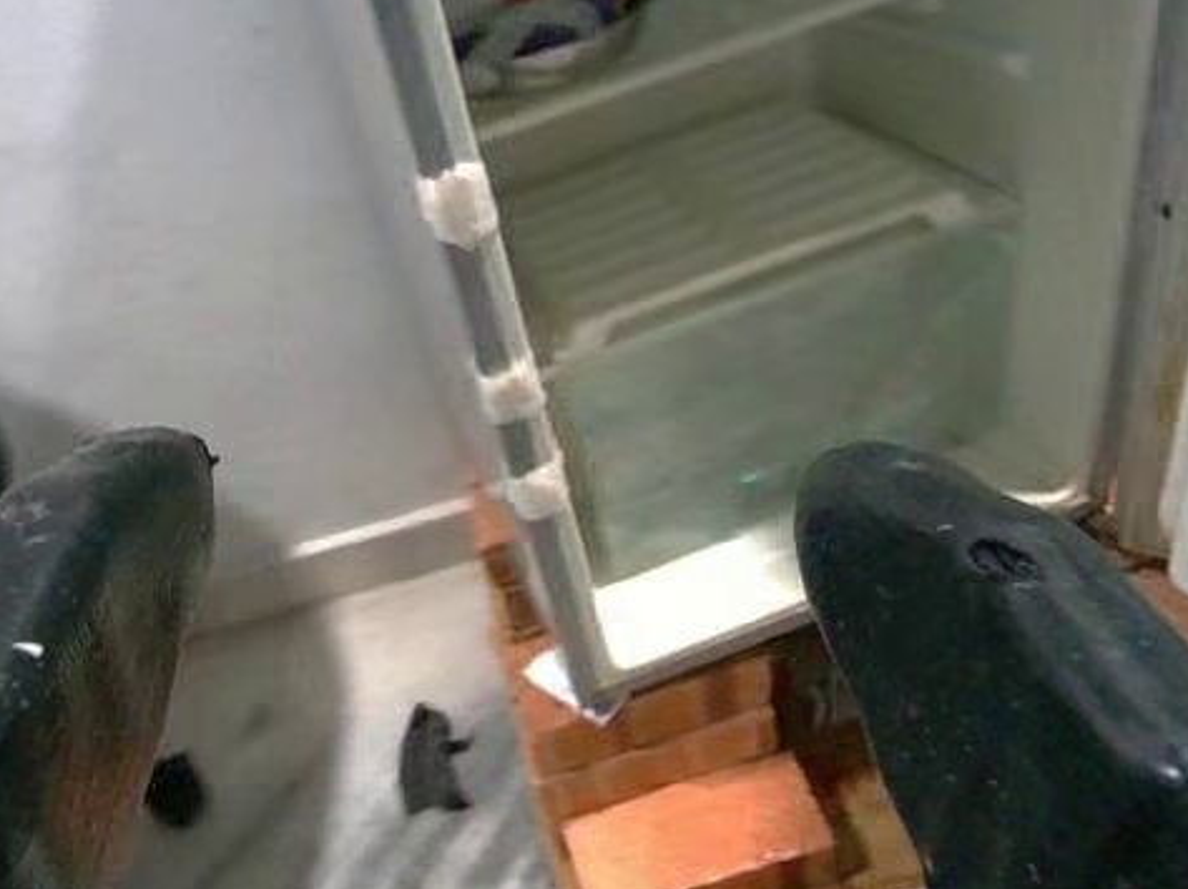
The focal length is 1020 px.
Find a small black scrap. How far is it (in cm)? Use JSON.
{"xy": [430, 754], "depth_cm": 103.1}
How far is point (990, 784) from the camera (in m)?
0.069
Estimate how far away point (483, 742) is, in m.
1.038
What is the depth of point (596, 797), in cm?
86.2
